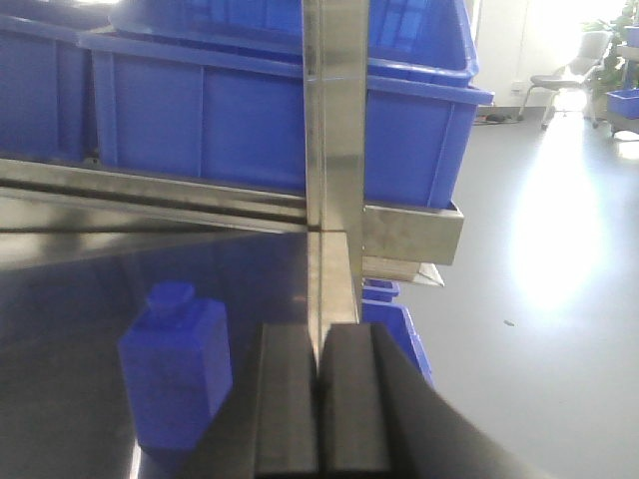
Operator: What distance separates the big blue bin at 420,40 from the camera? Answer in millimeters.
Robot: 840 mm
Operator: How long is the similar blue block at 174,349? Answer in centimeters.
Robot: 9.5 cm
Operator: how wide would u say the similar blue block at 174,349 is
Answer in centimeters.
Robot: 5.9 cm
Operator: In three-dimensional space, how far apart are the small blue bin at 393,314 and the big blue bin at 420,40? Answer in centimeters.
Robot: 60.1 cm
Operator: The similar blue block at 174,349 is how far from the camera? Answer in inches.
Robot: 10.1 in
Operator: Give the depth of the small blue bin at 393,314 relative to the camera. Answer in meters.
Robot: 1.138 m
